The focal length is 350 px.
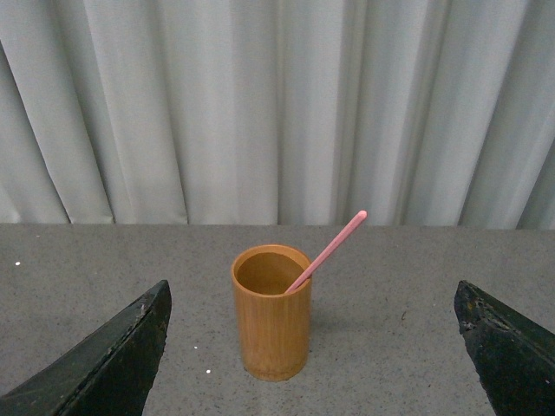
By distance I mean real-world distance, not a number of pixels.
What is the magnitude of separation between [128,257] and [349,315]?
1.179 feet

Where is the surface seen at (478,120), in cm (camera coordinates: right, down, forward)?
(33.3, -15.2, 56.9)

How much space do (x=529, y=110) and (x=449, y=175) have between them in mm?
160

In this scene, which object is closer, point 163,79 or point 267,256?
point 267,256

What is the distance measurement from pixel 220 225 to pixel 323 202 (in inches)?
7.77

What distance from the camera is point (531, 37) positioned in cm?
52.8

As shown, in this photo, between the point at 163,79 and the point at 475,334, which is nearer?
the point at 475,334

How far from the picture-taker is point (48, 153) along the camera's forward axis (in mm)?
559

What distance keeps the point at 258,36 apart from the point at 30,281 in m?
0.50

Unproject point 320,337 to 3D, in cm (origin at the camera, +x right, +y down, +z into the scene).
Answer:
(5.3, 15.6, 42.8)

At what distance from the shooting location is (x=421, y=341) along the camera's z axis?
0.42m

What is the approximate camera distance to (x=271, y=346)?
348 mm

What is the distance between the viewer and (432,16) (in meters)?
0.49

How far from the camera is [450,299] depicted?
484mm

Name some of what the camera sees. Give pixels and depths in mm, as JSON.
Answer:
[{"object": "holder", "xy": [271, 322], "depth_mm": 331}, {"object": "chopstick", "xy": [329, 251], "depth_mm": 301}]

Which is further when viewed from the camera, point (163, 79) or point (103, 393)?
point (163, 79)

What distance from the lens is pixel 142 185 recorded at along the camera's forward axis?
602mm

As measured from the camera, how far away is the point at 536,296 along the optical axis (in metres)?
0.49
